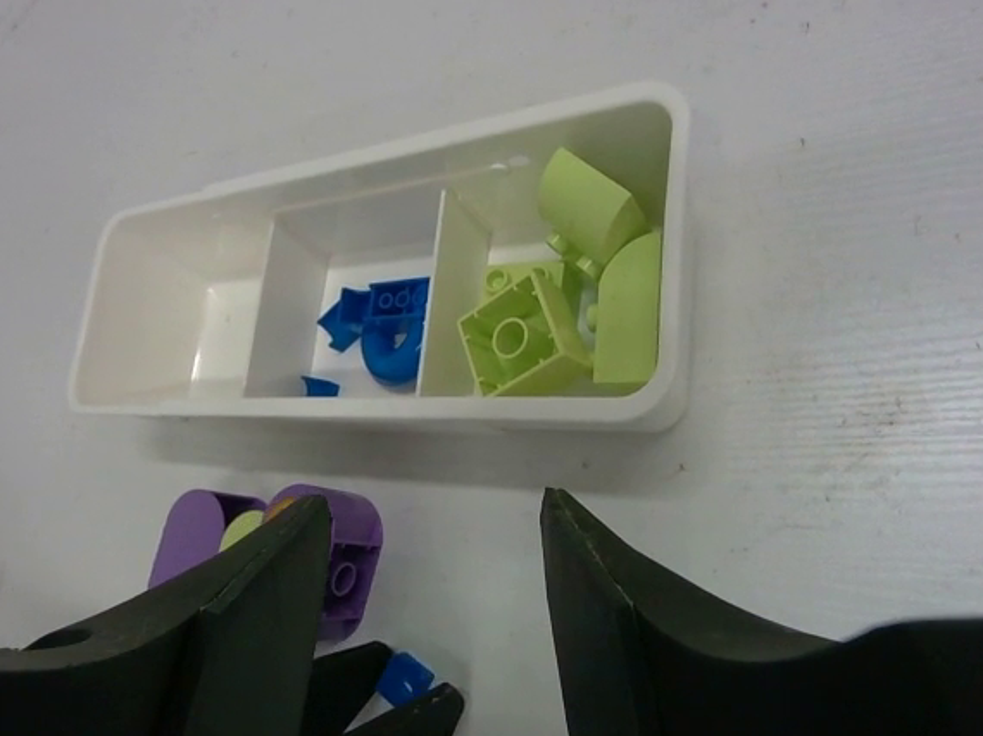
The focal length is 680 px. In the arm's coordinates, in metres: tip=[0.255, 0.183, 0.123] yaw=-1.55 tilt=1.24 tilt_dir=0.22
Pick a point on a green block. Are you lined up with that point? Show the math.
Green block: pixel (521, 343)
Spot straight below the gripper: (597, 550)
Offset right in the image ≈ -0.005 m
Offset up in the image ≈ 0.062 m
Image right, in the arm's axes = (cos(yaw), sin(yaw)) = (cos(-1.55), sin(-1.55)) = (0.021, -1.000)
Image up, in the arm's axes = (-sin(yaw), cos(yaw)) = (1.000, 0.021)
Move = offset right × image right + offset up × image up = -0.005 × (0.021, -1.000) + 0.062 × (1.000, 0.021) = (0.062, 0.006) m
Goal = tip + move = (0.255, 0.183) + (0.062, 0.006) = (0.317, 0.189) m
Length of the move = √(0.062² + 0.006²) = 0.062 m
Lined up (within 0.02 m)? 0.062 ≥ 0.02, so no
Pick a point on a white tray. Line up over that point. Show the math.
White tray: pixel (216, 280)
Spot straight below the gripper: (597, 550)
Offset right in the image ≈ -0.194 m
Offset up in the image ≈ 0.154 m
Image right, in the arm's axes = (cos(yaw), sin(yaw)) = (cos(-1.55), sin(-1.55)) = (0.021, -1.000)
Image up, in the arm's axes = (-sin(yaw), cos(yaw)) = (1.000, 0.021)
Move = offset right × image right + offset up × image up = -0.194 × (0.021, -1.000) + 0.154 × (1.000, 0.021) = (0.150, 0.197) m
Goal = tip + move = (0.255, 0.183) + (0.150, 0.197) = (0.405, 0.380) m
Length of the move = √(0.150² + 0.197²) = 0.248 m
Already lined up (within 0.02 m)? 0.248 ≥ 0.02, so no
